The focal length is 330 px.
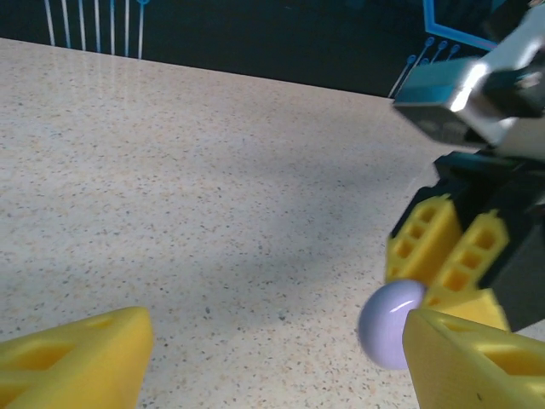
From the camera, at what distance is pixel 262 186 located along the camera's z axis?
395 millimetres

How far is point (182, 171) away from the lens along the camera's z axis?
36.8 centimetres

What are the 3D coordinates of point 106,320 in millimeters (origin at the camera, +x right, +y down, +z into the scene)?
(-41, 29, 81)

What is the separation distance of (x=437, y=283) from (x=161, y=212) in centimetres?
25.0

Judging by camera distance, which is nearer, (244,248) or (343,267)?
(244,248)

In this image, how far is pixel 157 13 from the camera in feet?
1.516

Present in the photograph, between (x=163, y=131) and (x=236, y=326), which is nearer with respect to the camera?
(x=236, y=326)

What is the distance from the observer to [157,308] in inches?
10.23

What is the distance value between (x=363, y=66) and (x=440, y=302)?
58.2 centimetres

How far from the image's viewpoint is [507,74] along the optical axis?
0.419 feet

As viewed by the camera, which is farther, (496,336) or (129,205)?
(129,205)

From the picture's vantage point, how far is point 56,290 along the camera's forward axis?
24.5 centimetres

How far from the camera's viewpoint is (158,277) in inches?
10.93

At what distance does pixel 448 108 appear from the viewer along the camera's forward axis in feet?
0.461

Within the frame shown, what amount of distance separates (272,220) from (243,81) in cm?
29.5

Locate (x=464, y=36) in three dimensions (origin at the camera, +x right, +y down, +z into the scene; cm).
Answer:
(38.4, -33.5, 65.5)

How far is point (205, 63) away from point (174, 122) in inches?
6.77

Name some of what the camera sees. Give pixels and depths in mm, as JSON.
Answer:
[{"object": "case", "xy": [387, 324], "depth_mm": 161}]
